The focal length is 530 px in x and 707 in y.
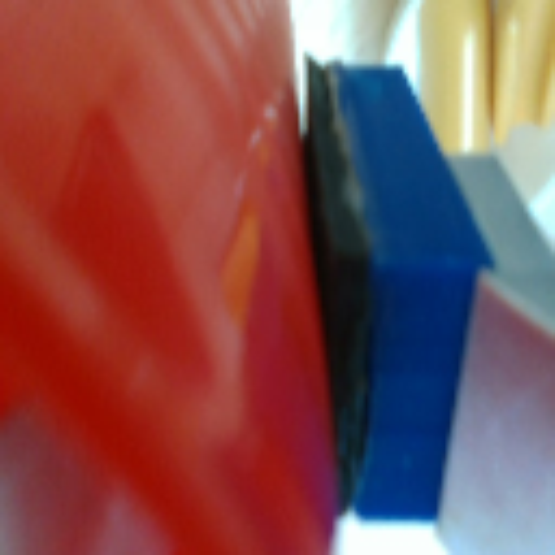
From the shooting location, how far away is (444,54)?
288 mm

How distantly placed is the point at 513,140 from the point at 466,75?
0.156 feet

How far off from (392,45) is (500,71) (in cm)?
5.9

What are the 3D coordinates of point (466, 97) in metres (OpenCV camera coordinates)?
(0.100, -0.071, 0.287)

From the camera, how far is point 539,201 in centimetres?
29.7

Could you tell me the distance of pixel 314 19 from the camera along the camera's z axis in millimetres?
295

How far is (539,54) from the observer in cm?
27.1

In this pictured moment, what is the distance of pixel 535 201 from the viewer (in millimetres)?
297

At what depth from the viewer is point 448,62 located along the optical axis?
287 millimetres

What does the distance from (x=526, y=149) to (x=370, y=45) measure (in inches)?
3.86

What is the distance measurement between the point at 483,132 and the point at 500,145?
1.9 cm

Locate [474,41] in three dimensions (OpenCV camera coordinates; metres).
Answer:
(0.103, -0.092, 0.283)

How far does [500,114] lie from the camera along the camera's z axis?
0.29 meters

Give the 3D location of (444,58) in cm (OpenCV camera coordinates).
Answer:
(8.9, -8.7, 28.8)

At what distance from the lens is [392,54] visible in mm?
302

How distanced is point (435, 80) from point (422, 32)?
0.067 ft

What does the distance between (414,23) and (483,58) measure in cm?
3.9

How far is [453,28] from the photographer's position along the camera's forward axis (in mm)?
283
